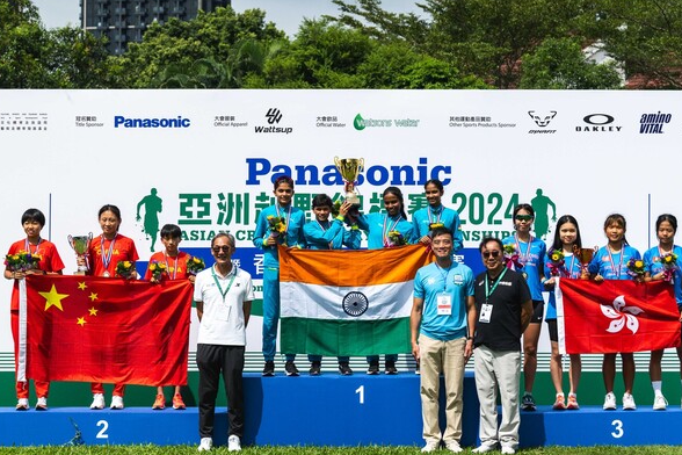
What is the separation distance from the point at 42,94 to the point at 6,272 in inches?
82.6

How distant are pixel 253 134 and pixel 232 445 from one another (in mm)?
3303

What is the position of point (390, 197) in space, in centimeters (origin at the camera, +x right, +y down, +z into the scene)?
(42, -25, 1153)

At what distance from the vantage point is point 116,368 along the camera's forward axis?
443 inches

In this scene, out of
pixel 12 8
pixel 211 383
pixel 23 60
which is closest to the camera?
pixel 211 383

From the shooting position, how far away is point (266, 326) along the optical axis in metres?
11.7

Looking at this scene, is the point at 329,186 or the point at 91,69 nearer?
the point at 329,186

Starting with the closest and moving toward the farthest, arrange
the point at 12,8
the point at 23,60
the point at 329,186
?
the point at 329,186 < the point at 23,60 < the point at 12,8

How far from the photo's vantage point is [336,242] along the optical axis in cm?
1171

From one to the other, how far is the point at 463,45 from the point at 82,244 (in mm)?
29903

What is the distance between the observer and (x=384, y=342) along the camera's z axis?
11.5 m

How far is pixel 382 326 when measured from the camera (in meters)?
11.6

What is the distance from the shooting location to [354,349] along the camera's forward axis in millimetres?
11555

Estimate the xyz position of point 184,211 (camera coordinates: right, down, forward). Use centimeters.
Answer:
(-146, -15, 1259)

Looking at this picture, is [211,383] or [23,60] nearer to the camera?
[211,383]

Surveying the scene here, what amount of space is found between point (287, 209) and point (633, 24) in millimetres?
26596

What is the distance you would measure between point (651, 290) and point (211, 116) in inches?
170

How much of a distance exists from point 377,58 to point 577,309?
79.4 feet

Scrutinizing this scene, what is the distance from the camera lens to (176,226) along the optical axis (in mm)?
11380

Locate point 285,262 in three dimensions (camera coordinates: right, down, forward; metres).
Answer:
(-0.47, 0.30, 11.47)

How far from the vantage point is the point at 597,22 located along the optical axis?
3709 cm

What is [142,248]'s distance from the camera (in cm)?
1260

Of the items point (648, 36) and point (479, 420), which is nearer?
point (479, 420)
